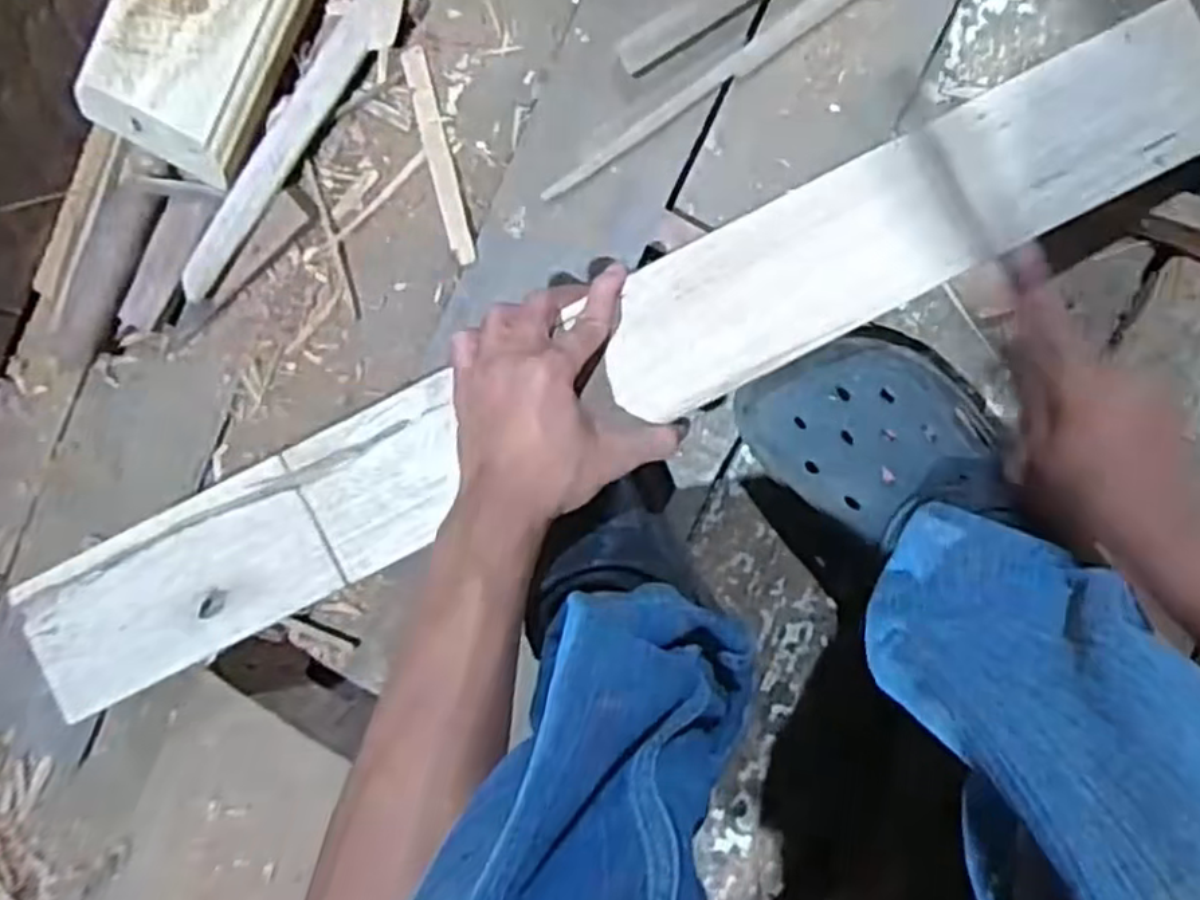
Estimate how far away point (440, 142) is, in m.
0.58
